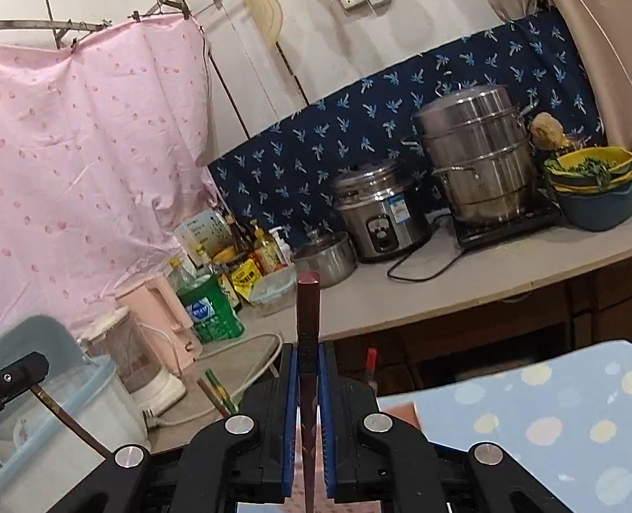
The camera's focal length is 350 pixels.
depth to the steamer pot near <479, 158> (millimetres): 732
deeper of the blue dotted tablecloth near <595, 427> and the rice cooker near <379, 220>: rice cooker
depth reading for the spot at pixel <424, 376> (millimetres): 913
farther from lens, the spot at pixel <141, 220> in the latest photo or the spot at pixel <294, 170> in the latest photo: spot at pixel <294, 170> in the latest photo
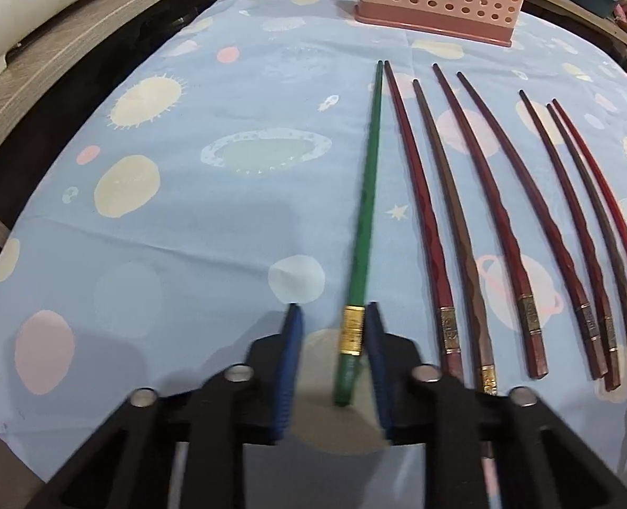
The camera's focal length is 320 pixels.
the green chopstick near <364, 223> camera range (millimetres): 151
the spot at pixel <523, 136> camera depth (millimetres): 182
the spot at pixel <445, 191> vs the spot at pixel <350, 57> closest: spot at pixel <445, 191>
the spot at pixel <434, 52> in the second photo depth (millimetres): 233
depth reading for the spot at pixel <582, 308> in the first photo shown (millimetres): 687
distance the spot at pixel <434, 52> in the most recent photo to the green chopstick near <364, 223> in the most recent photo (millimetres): 201
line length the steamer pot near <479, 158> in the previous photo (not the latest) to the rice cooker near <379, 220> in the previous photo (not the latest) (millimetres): 329
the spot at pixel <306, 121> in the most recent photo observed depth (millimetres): 186
